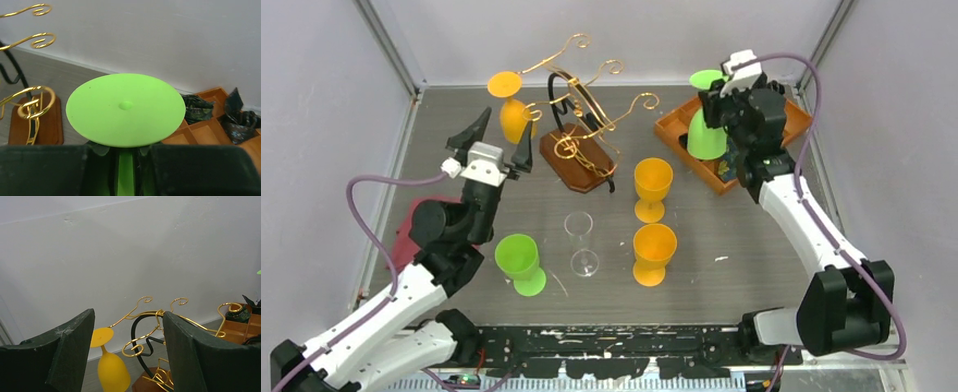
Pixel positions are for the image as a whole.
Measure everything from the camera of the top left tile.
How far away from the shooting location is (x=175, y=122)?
89mm

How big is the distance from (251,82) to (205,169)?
0.545 metres

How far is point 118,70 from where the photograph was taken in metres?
0.589

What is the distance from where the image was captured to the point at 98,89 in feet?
0.373

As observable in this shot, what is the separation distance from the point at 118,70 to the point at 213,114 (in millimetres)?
347

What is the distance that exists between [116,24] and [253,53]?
0.362 m

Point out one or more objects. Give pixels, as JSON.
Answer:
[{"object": "green wine glass", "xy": [125, 107]}]

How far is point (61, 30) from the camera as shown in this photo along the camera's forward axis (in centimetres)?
53.4

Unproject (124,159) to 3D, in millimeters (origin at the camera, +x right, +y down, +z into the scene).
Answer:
(-2, 36, 95)

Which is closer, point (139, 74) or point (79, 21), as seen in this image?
point (139, 74)

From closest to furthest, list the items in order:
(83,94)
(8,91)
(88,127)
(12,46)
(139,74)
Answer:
1. (88,127)
2. (83,94)
3. (139,74)
4. (12,46)
5. (8,91)

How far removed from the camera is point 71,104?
9.8 centimetres

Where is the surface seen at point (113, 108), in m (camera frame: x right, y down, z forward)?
(-0.009, 0.005, 0.098)

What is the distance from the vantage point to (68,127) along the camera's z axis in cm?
45.6

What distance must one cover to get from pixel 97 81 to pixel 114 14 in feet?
1.236

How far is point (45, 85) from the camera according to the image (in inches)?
21.33

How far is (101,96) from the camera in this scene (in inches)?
4.23

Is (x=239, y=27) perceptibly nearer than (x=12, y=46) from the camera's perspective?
No
